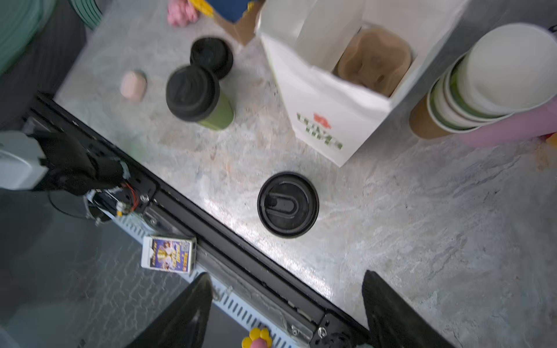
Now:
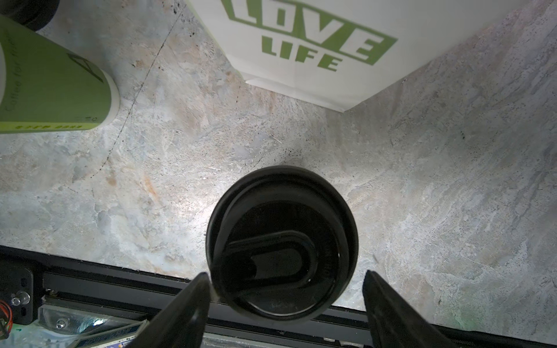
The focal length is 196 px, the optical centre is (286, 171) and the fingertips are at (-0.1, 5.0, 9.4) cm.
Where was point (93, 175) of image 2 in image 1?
[205, 151]
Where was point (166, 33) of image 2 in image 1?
[267, 101]
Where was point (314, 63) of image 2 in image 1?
[323, 141]
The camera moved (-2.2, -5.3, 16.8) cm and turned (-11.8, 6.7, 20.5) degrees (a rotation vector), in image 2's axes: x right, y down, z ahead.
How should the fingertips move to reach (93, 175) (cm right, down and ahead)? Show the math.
In image 1: (205, 151)
Lens distortion: small
Without the rotation = (205, 151) rotated by (11.8, -6.7, -20.5) degrees = (165, 144)
Parallax in x = 165 - 93 = 72 px
Pixels from centre = 165 - 286 = -121 px
Depth = (focal length * move right - pixels from centre * move ahead) / parallax = (196 * (-2.2) - (-121) * 16.8) / 72 = (-431.2 - (-2032.8)) / 72 = 1601.6 / 72 = 22.2 cm
Right of the camera = (x - centre x) * depth / focal length = (93 - 286) * 22.2 / 196 = -21.9 cm
Down from the camera = (y - centre y) * depth / focal length = (175 - 171) * 22.2 / 196 = 0.5 cm
Offset = (right, down, depth) - fingertips = (-21.9, 0.5, 22.2) - (-0.1, 5.0, 9.4) = (-21.8, -4.5, 12.8) cm
Is that point where the fingertips would close? no
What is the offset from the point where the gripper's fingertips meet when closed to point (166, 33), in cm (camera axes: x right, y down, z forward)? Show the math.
In image 1: (267, 101)
Lens distortion: small, but non-square pixels can throw off triangulation
Depth by eye ~ 20.0 cm
Right of the camera ~ -12.3 cm
Down from the camera ~ -13.2 cm
Offset = (right, down, depth) - fingertips = (-12.3, -13.2, 20.0) - (-0.1, 5.0, 9.4) = (-12.2, -18.2, 10.6) cm
Is that point where the fingertips would close? no
